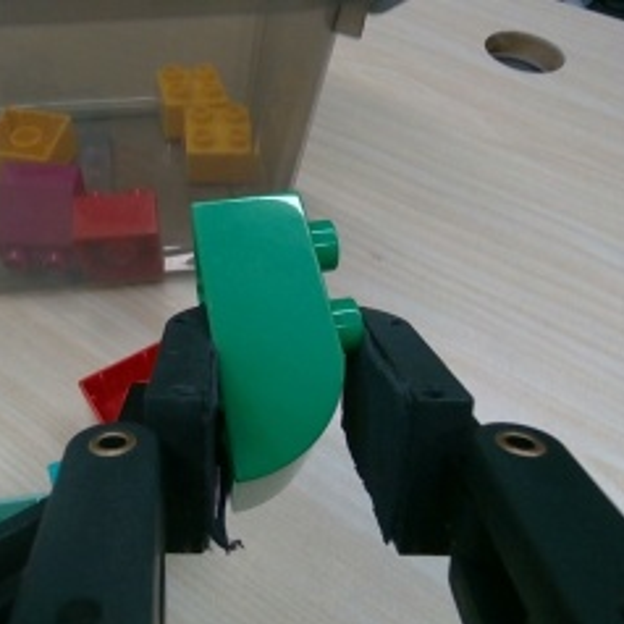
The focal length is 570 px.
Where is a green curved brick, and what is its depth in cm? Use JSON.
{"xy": [276, 321], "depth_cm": 8.9}
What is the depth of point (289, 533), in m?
0.18
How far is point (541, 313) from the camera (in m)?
0.24
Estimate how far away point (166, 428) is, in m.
0.07
